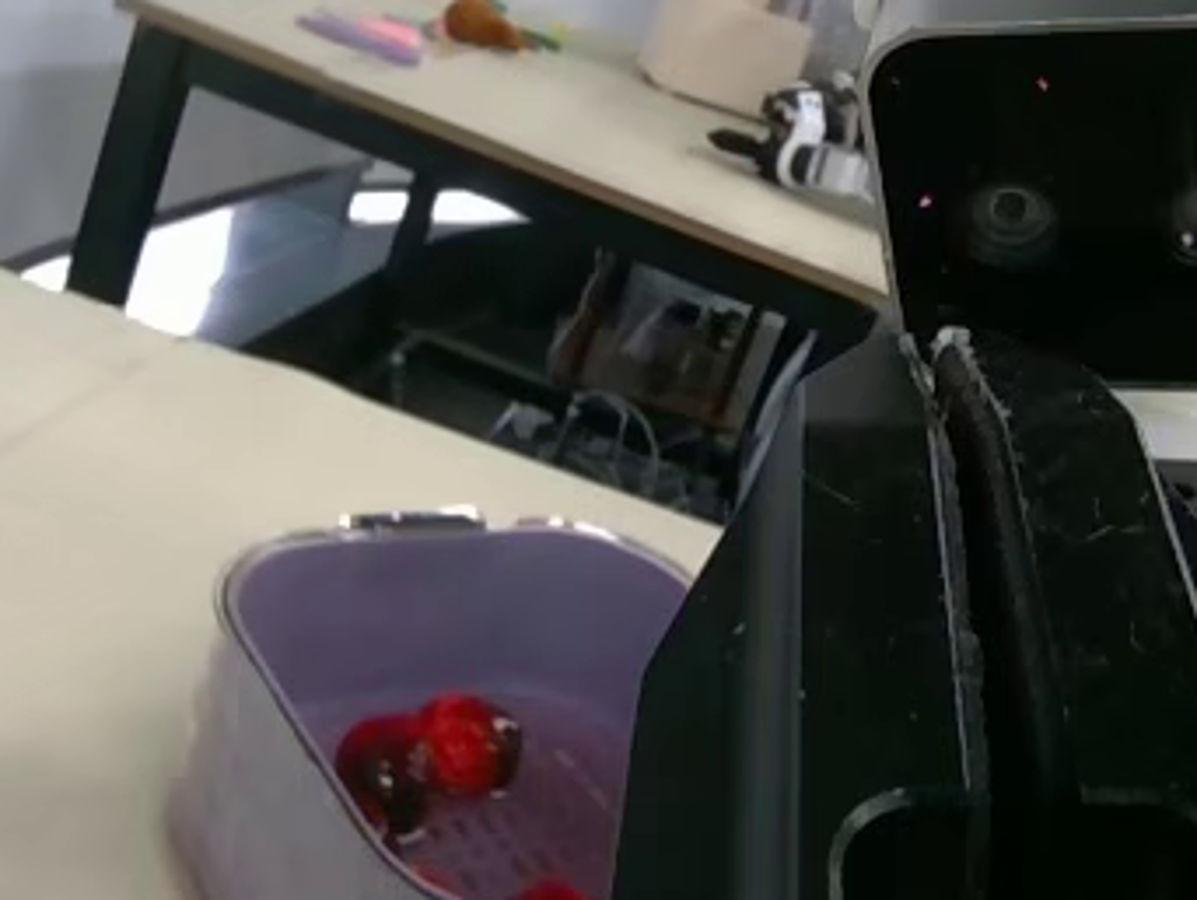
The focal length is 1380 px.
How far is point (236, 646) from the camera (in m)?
0.318
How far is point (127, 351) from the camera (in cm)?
61.7
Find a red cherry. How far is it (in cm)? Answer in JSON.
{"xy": [474, 744], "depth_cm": 38.5}
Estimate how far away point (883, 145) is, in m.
0.123
